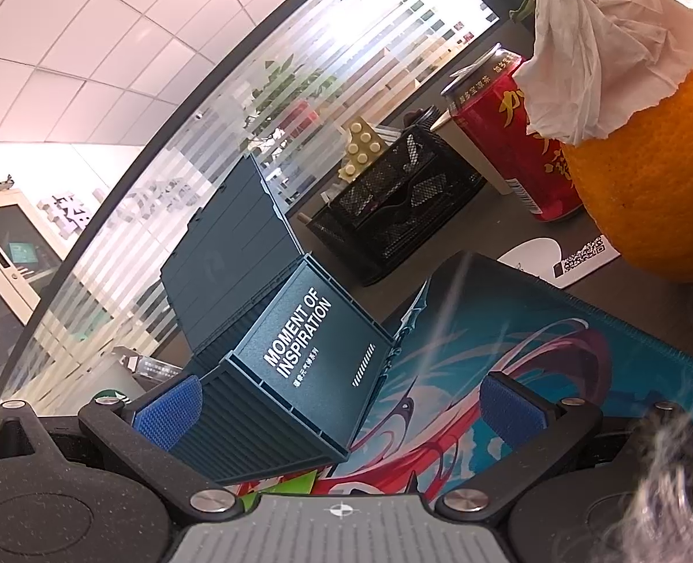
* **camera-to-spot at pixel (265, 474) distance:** 30.2 centimeters
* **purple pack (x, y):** Not in the image
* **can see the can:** Yes
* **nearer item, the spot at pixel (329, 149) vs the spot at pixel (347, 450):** The spot at pixel (347, 450)
